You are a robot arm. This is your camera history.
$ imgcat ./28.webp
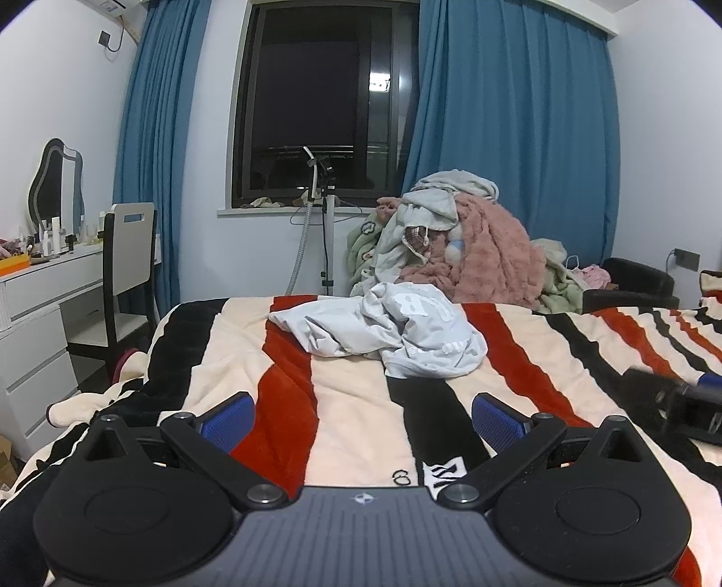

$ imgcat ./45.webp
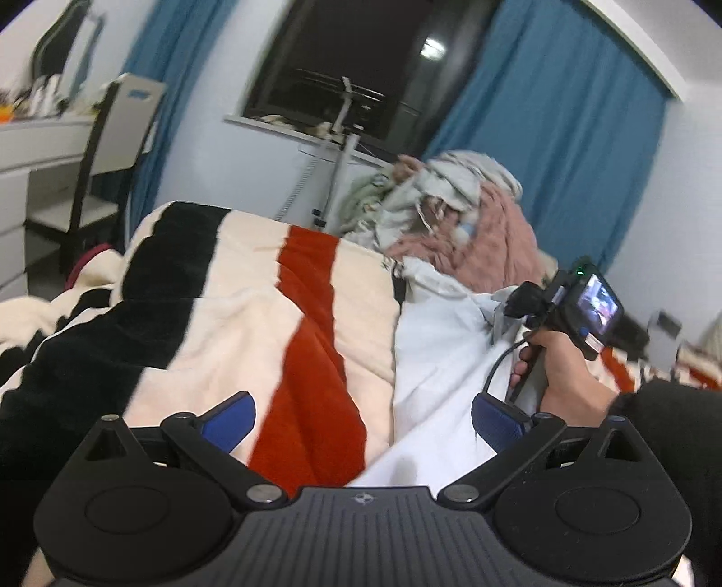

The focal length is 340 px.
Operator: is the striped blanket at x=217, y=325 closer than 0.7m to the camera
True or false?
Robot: True.
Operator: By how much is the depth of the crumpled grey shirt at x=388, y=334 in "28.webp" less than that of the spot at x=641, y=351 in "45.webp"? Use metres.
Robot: 0.81
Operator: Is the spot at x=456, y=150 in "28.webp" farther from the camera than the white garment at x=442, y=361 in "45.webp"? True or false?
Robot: True.
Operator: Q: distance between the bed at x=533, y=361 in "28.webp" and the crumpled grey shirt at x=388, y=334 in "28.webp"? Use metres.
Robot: 0.28
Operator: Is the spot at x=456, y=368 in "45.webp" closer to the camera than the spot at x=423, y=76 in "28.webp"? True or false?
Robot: True.
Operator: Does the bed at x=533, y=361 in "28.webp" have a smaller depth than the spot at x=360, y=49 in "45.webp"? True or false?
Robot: True.
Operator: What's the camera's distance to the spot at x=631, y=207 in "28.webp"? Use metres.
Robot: 1.57
